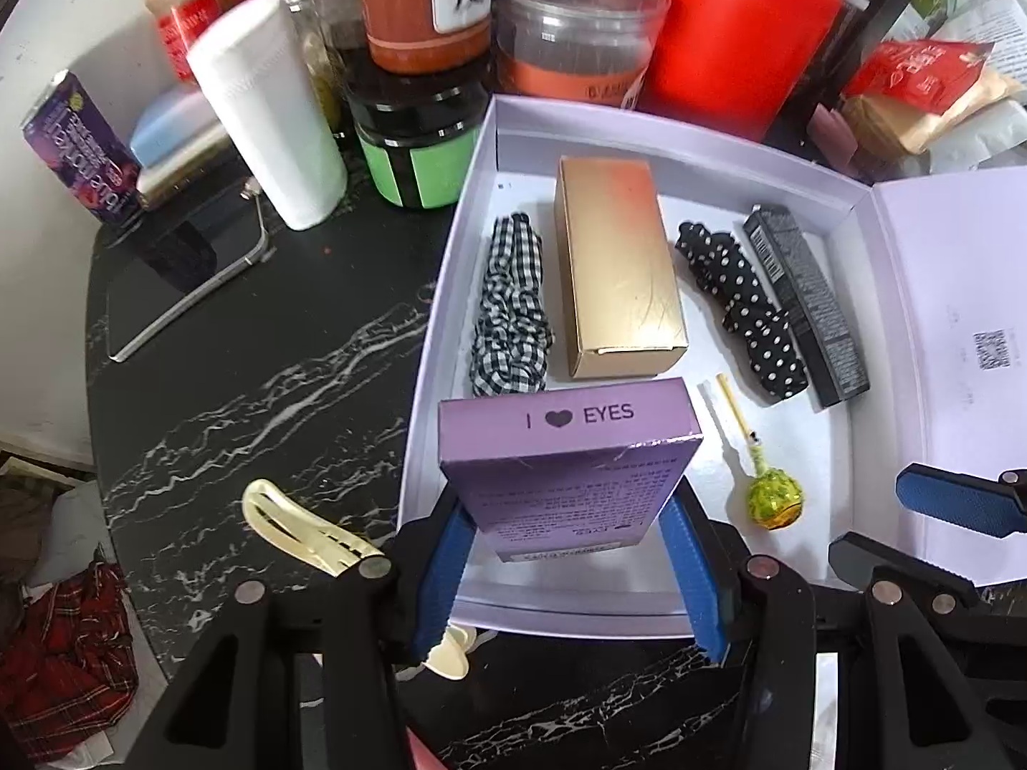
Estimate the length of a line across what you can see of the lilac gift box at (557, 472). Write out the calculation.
Real span ≈ 4.9 cm
Endpoints: (452, 483), (689, 459)
Apparent span = sqrt((689 - 452)^2 + (483 - 459)^2) = 238 px
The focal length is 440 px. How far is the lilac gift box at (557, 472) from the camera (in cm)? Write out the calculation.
Distance = focal length * real span / apparent span = 440 * 4.9 / 238 = 9.1 cm
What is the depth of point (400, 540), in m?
0.086
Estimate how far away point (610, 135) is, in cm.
20.0
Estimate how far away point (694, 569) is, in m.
0.083
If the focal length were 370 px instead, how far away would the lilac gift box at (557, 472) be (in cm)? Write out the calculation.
Distance = focal length * real span / apparent span = 370 * 4.9 / 238 = 7.6 cm
